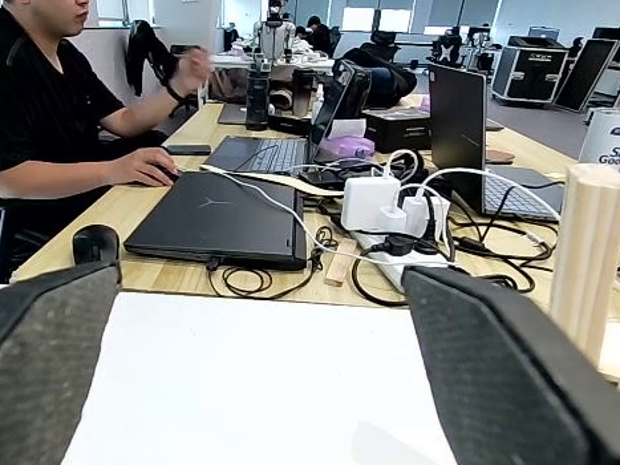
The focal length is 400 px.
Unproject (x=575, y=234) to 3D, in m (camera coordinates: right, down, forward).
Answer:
(0.118, 0.002, 0.197)

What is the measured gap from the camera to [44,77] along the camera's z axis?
845 mm

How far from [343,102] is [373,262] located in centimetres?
57.6

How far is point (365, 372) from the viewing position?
39.9 cm

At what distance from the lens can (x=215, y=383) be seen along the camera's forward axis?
368mm

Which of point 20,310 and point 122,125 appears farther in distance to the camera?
point 122,125

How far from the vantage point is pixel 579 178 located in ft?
0.639

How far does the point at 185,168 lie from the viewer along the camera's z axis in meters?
0.960

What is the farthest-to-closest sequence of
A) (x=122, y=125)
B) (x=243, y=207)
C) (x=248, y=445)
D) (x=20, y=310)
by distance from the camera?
(x=122, y=125) > (x=243, y=207) > (x=248, y=445) > (x=20, y=310)

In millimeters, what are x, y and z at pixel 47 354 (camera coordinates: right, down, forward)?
(-44, 20, 62)

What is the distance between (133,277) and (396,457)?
0.393m

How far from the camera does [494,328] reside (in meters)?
0.066

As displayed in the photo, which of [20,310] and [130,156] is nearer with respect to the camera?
[20,310]

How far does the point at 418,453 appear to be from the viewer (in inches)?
12.74

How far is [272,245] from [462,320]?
0.527 metres

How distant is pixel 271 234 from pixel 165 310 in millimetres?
219

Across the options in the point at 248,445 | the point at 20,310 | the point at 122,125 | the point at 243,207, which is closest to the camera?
the point at 20,310

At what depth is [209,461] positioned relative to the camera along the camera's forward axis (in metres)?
0.297

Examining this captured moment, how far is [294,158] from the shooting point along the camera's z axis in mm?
1032

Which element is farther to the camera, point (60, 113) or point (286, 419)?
point (60, 113)

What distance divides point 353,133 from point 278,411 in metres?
0.807

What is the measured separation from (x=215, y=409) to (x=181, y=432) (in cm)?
3.5

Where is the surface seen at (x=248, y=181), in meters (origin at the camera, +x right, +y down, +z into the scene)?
(-0.130, -0.108, 0.852)
